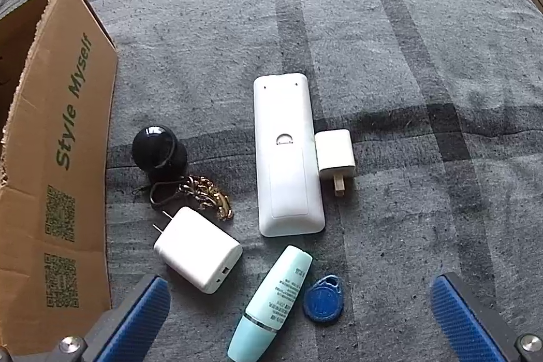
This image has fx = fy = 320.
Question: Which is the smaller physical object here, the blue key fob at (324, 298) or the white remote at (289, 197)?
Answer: the blue key fob

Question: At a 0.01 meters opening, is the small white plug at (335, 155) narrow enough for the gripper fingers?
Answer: no

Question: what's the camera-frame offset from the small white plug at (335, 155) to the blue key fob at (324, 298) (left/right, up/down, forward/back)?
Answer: left 0.009 meters, down 0.099 meters, back 0.019 meters

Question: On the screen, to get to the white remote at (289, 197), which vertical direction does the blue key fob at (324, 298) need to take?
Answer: up

